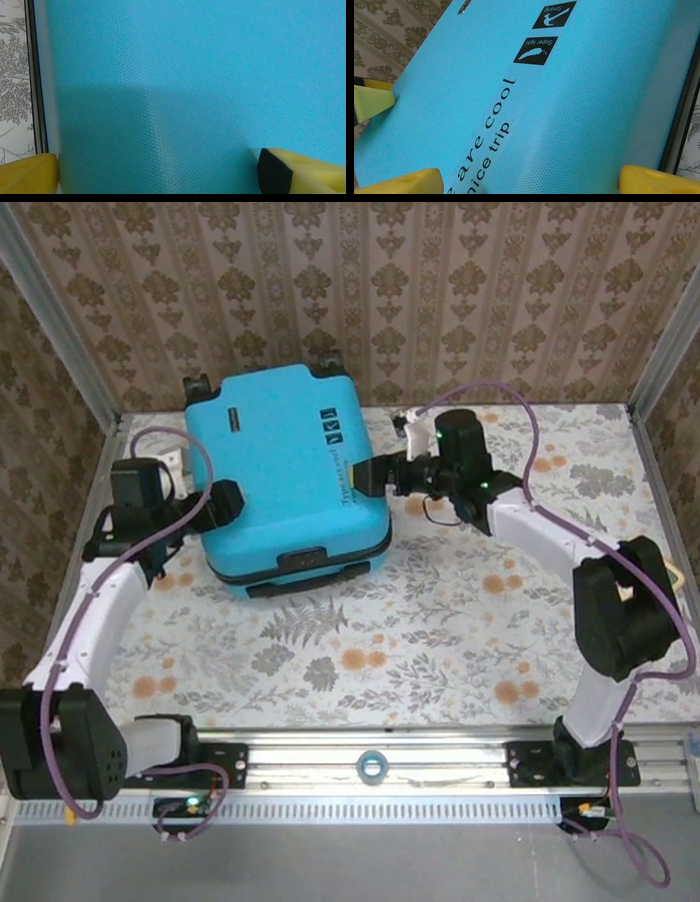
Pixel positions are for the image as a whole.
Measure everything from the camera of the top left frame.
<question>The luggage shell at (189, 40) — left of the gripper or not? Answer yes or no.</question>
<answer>no</answer>
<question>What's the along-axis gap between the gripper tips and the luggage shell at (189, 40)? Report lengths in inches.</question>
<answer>1.4</answer>
